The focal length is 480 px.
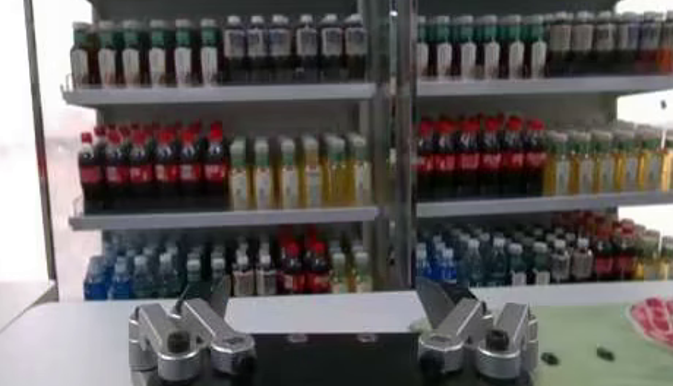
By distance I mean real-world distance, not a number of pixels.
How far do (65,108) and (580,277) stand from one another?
74.92 inches

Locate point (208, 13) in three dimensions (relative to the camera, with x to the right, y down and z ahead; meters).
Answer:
(-0.441, -0.615, 1.600)

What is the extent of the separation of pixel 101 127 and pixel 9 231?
983mm

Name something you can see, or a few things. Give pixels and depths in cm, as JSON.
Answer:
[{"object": "shirt", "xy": [644, 373], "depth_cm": 43.8}]

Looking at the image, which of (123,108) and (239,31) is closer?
(239,31)

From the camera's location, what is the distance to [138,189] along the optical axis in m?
1.347

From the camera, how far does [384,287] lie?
4.767 feet

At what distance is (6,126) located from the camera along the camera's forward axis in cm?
190.7

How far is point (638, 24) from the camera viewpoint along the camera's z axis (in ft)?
4.966

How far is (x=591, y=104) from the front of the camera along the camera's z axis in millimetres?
1867

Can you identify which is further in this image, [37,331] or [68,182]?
[68,182]

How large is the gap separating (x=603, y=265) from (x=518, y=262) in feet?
0.911

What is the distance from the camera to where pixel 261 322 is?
0.557 meters

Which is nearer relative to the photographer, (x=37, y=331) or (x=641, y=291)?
(x=37, y=331)

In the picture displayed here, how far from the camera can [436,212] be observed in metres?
1.452

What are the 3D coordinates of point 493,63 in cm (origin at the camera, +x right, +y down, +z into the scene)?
(46.5, -38.6, 146.7)

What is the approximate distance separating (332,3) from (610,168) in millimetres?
1020

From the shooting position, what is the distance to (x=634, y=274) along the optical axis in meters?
1.594
